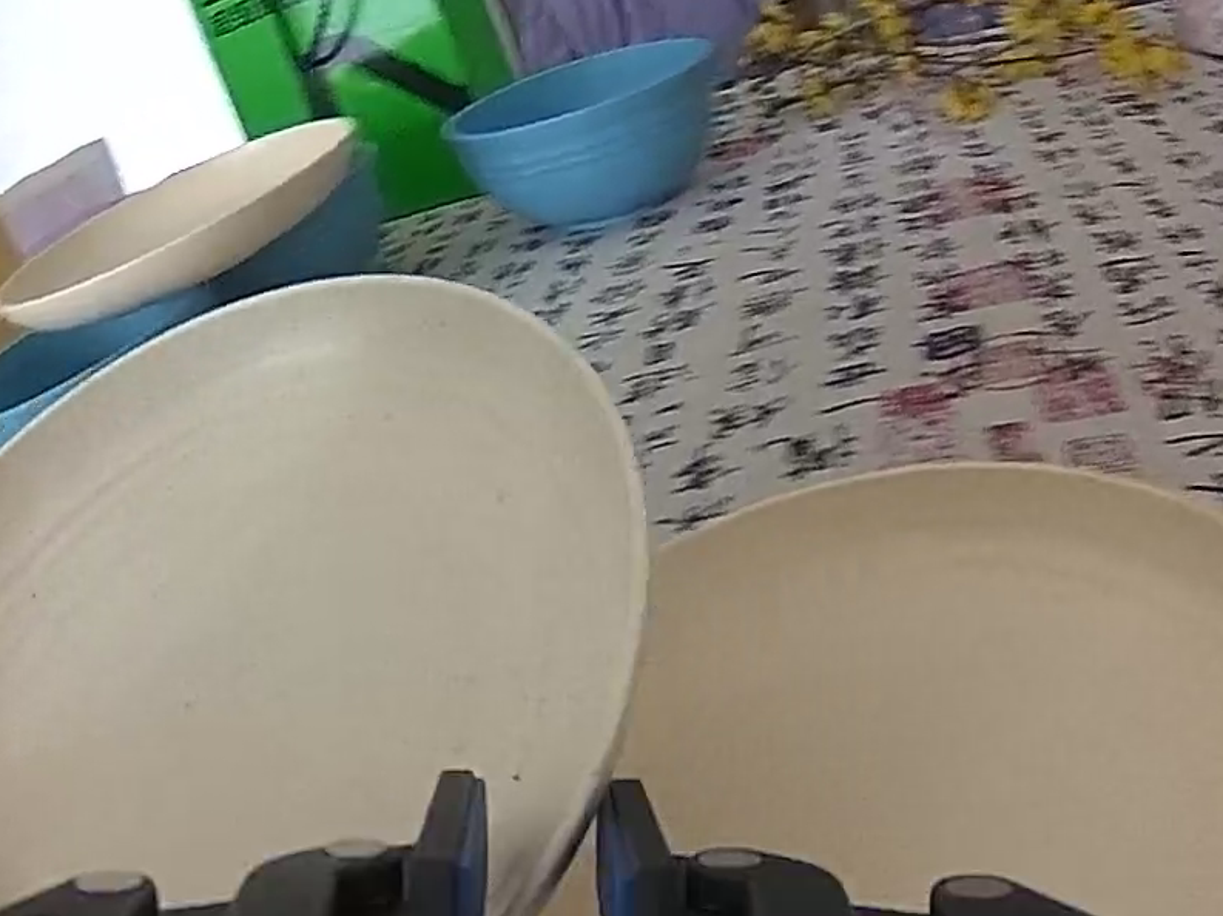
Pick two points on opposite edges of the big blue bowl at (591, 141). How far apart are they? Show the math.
Physical size ≈ 12.6 cm
Edges: (476, 180), (710, 102)
Apparent size = √((710 − 476)² + (180 − 102)²) = 247 px
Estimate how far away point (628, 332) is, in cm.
47.0
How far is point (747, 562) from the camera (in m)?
0.277
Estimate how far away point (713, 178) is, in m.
0.601
